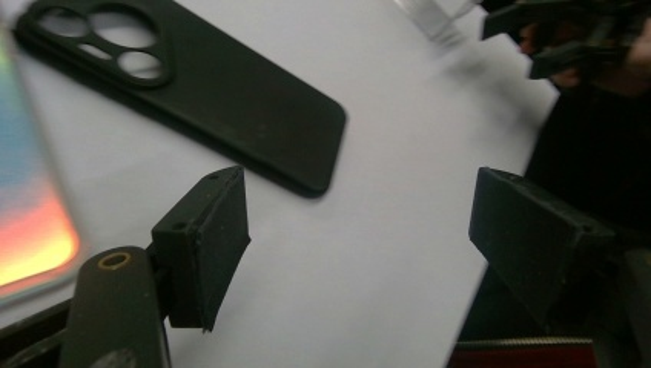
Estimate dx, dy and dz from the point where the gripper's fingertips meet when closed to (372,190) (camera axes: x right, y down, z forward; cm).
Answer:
(2.1, 0.2, 10.8)

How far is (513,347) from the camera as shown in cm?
21.7

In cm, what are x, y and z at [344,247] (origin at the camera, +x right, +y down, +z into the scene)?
(1.1, 3.6, 18.8)

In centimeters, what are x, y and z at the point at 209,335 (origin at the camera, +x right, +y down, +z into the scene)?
(-4.7, 6.2, 13.5)

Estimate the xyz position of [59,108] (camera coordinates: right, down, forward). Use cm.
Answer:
(-11.7, -3.3, 14.5)

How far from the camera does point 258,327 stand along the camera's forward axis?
0.146 m

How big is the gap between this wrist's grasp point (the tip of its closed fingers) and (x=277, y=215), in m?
0.075

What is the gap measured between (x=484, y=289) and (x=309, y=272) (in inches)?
5.54

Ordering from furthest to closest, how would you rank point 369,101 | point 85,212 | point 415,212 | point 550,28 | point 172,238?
point 550,28
point 369,101
point 415,212
point 85,212
point 172,238

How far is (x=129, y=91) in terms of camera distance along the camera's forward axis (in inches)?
6.08

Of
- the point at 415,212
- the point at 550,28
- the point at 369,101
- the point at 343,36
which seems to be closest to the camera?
the point at 415,212

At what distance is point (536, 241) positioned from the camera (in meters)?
0.081

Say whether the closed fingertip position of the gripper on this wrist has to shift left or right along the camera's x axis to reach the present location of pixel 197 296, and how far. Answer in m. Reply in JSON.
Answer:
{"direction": "left", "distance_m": 0.036}

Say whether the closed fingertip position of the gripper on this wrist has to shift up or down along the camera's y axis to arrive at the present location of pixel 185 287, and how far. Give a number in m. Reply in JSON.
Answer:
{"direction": "down", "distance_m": 0.019}

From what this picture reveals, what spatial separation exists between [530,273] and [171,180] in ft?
0.478

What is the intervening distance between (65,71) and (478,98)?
361 mm

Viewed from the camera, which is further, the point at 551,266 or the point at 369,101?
the point at 369,101

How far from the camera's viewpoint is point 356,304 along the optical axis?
176 millimetres

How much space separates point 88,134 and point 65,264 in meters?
0.058

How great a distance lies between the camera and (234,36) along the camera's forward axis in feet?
0.721

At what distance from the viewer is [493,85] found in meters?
0.403

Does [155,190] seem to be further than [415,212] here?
No

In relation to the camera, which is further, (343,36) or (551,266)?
(343,36)

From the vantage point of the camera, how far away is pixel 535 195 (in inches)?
3.28

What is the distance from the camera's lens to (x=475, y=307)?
22.7cm

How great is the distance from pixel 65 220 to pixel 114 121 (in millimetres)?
50

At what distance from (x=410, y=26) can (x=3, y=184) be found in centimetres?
36.3
